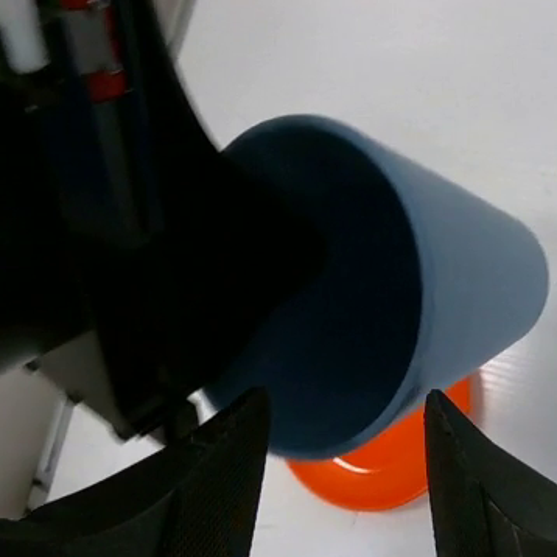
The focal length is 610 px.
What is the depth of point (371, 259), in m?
0.22
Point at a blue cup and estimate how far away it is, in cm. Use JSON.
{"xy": [386, 316], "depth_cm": 22.1}
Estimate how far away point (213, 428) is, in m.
0.12
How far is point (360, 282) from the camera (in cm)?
21.6
